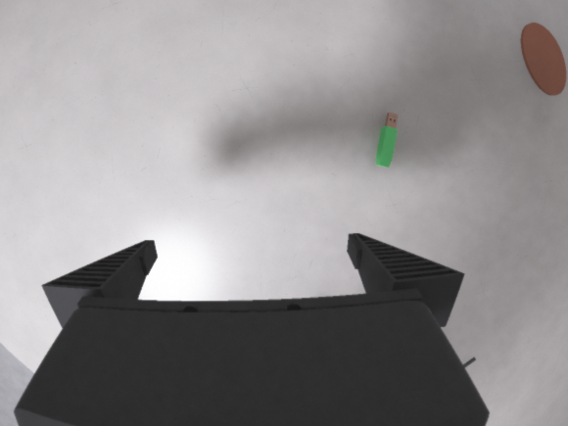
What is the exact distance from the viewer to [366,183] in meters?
0.24

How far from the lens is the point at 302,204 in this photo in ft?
0.78

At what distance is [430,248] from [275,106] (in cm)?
18.2

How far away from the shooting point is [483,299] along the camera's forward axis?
0.27m

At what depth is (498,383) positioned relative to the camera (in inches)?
11.96

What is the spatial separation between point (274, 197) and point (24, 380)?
164.3 cm

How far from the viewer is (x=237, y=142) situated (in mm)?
227

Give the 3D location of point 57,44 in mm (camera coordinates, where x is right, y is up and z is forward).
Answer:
(-205, 156, 195)

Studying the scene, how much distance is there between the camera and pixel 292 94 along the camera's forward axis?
224 mm

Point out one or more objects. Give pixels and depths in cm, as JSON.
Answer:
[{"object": "plug", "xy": [387, 141], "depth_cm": 22.4}, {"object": "coaster", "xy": [544, 59], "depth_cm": 22.8}]

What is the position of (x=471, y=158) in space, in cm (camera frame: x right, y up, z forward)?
(17.4, 5.1, 24.4)

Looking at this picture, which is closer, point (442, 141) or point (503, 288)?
point (442, 141)

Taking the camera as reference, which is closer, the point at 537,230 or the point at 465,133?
the point at 465,133

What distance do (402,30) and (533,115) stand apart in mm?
175

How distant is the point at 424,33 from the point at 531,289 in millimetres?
311

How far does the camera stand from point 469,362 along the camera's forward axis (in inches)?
11.13

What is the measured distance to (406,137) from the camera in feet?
0.78
